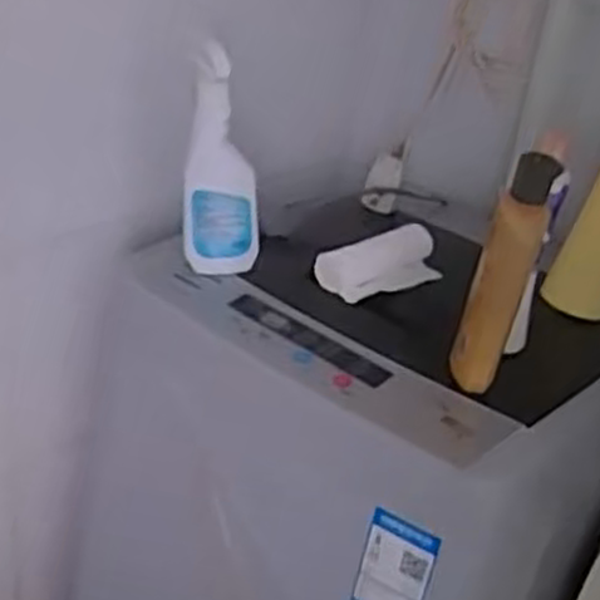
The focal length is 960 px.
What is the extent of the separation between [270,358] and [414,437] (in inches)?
6.61

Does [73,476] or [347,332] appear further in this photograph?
[73,476]

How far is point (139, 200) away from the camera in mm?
1065

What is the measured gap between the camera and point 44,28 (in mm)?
927

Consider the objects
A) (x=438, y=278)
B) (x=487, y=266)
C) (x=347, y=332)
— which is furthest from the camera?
(x=438, y=278)

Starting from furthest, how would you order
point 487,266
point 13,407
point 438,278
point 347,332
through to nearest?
point 13,407 > point 438,278 > point 347,332 > point 487,266

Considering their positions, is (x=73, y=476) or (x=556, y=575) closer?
(x=556, y=575)

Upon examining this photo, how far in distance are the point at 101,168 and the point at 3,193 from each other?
0.118 meters

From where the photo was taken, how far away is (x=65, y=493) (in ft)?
4.373

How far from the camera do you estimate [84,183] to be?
106.0cm

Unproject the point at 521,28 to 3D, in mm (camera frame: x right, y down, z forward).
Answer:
(271, -331, 1188)

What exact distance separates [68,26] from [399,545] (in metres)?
0.573

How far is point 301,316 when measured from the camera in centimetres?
97.1

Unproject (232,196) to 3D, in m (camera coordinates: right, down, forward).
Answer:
(-0.068, -0.105, 0.986)

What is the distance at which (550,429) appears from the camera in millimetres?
842

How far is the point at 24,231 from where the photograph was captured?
110.8 cm

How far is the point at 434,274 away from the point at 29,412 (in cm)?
57.3

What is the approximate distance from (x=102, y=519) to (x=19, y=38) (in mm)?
690

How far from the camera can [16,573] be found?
131.9 centimetres

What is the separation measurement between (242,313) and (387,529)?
0.874 ft

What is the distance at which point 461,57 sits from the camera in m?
1.103

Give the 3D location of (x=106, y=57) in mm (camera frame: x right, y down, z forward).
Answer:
(-187, -234, 943)

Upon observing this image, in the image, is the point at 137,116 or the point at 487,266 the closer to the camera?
the point at 487,266
